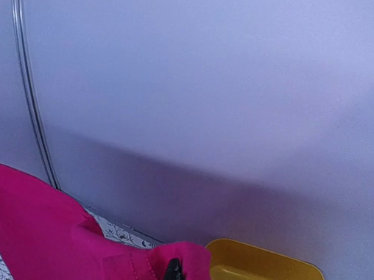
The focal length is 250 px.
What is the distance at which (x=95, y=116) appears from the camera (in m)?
0.64

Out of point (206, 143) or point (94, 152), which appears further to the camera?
point (94, 152)

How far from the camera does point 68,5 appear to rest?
529 mm

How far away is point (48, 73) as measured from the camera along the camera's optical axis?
2.204 feet

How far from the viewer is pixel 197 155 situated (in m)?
0.54

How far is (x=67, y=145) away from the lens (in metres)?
0.77

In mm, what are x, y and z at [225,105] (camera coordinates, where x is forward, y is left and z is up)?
(459, -70, 64)

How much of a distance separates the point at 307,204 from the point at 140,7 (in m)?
0.52

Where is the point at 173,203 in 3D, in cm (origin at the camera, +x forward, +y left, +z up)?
(63.8, 3.5, -16.6)

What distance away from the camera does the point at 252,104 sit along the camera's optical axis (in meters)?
0.43

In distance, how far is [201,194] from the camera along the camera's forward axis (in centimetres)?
57.9

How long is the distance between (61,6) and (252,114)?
551 mm

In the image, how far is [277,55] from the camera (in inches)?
14.78

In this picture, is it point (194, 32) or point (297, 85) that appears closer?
point (297, 85)

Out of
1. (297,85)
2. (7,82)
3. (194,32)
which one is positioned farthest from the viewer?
(7,82)

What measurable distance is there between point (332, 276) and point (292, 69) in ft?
1.69

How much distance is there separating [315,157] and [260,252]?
0.30 meters

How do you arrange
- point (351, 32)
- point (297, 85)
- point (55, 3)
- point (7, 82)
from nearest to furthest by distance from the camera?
point (351, 32) < point (297, 85) < point (55, 3) < point (7, 82)

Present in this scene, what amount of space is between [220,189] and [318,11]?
1.323ft

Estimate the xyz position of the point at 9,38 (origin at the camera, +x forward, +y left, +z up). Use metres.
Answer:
(0.634, 0.578, 0.331)

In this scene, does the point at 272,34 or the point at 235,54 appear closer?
the point at 272,34

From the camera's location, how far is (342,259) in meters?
0.46

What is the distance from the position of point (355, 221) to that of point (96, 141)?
68.0 centimetres
